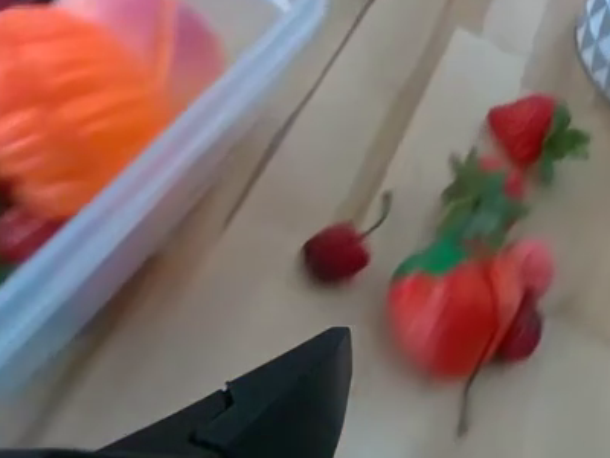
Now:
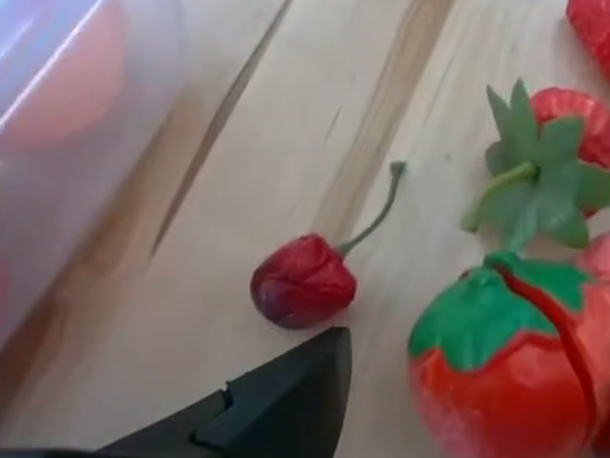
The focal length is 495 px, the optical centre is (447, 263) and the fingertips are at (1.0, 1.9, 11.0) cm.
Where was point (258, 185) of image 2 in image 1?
[297, 194]
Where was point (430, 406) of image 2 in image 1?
[405, 310]
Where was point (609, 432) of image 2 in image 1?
[502, 345]
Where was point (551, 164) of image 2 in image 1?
[488, 195]
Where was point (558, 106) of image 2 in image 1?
[494, 163]
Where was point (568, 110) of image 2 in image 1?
[499, 165]
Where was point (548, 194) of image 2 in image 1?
[484, 213]
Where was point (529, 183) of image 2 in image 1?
[472, 209]
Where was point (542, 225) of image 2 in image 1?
[483, 229]
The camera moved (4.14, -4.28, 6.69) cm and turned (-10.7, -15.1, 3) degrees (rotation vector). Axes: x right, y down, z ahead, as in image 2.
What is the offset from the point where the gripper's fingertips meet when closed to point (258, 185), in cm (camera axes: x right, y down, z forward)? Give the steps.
Match in image 1: (297, 194)
Lens distortion: small
With the camera's turn undone = (297, 194) rotated by (10.7, 15.1, -3) degrees = (423, 106)
Parallax in x = 423 − 258 = 165 px
Pixels from centre = 423 − 447 = -24 px
Depth = (focal length × move right − pixels from centre × move ahead) ÷ parallax = (495 × 4.14 − (-24) × 6.69) ÷ 165 = (2049.3 − (-160.56)) ÷ 165 = 2209.86 ÷ 165 = 13.4 cm
Right of the camera = (x − centre x) × depth ÷ focal length = (258 − 447) × 13.4 ÷ 495 = -5.1 cm
Down from the camera = (y − centre y) × depth ÷ focal length = (185 − 263) × 13.4 ÷ 495 = -2.1 cm
Offset = (right, down, depth) − fingertips = (-5.1, -2.1, 13.4) − (1.0, 1.9, 11.0) = (-6.1, -4.0, 2.4) cm
Is that point where the fingertips would close? no
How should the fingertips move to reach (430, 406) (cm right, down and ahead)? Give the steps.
Match in image 1: (405, 310)
Lens distortion: small
With the camera's turn undone = (405, 310) rotated by (10.7, 15.1, -3) degrees = (537, 215)
Parallax in y = 215 − 406 = -191 px
Pixels from centre = 215 − 263 = -48 px
Depth = (focal length × move down − pixels from centre × move ahead) ÷ parallax = (495 × (-4.28) − (-48) × 6.69) ÷ (-191) = (-2118.6 − (-321.12)) ÷ (-191) = -1797.48 ÷ (-191) = 9.4 cm
Right of the camera = (x − centre x) × depth ÷ focal length = (430 − 447) × 9.4 ÷ 495 = -0.3 cm
Down from the camera = (y − centre y) × depth ÷ focal length = (406 − 263) × 9.4 ÷ 495 = 2.7 cm
Offset = (right, down, depth) − fingertips = (-0.3, 2.7, 9.4) − (1.0, 1.9, 11.0) = (-1.3, 0.8, -1.6) cm
Is that point where the fingertips would close? yes
